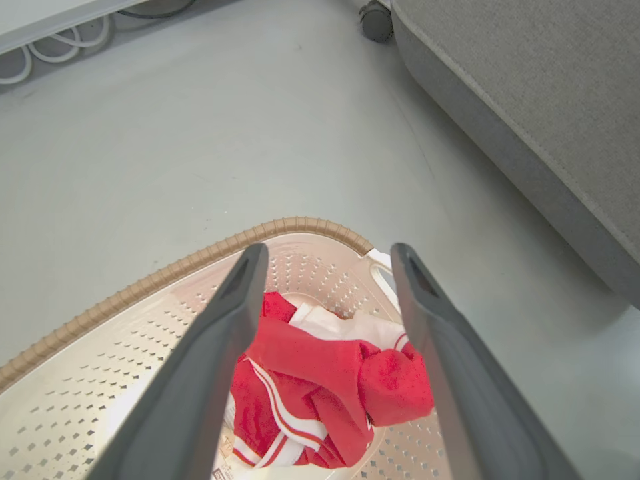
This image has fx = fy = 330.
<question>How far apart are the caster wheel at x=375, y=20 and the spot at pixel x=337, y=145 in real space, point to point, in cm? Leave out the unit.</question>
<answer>23.8</answer>
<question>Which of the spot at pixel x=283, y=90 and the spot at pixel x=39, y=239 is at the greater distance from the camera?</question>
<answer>spot at pixel x=283, y=90</answer>
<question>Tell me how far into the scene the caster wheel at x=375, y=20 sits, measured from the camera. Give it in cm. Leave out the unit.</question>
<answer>50.1</answer>
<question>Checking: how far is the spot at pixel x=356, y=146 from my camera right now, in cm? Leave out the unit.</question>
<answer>44.4</answer>
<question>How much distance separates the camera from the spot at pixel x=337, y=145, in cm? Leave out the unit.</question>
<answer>44.1</answer>
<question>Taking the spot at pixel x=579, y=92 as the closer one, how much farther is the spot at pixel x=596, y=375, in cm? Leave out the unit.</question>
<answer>10.5</answer>
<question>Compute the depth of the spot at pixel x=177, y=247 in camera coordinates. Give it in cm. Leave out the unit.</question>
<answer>37.3</answer>
